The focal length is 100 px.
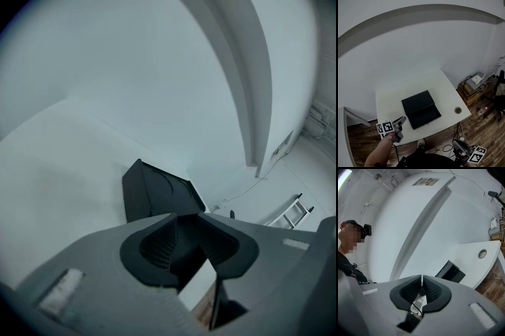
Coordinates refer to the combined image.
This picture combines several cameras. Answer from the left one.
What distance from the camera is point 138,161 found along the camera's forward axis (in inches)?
8.59

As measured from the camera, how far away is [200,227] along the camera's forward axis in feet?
0.32

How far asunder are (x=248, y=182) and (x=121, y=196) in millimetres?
2223

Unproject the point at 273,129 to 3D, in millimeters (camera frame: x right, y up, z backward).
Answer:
(808, 307, -485)

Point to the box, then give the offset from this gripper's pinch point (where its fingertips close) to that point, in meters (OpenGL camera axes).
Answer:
(157,193), offset (-0.049, -0.001, -0.097)

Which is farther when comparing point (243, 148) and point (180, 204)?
point (243, 148)

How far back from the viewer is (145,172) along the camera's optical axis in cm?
22.6

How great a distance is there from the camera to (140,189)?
0.18 m

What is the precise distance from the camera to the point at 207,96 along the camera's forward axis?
1.269 ft

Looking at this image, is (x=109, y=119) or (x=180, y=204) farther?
(x=109, y=119)

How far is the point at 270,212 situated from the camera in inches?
46.28

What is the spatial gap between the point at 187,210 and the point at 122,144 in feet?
1.03

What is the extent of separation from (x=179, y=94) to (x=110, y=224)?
1.572ft

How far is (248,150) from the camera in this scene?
89.3cm

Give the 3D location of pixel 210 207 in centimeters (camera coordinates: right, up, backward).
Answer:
(88.0, -84.5, -186.7)

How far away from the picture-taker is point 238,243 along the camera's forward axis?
46 millimetres

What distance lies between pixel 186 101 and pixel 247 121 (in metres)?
0.56

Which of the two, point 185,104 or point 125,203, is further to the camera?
point 185,104
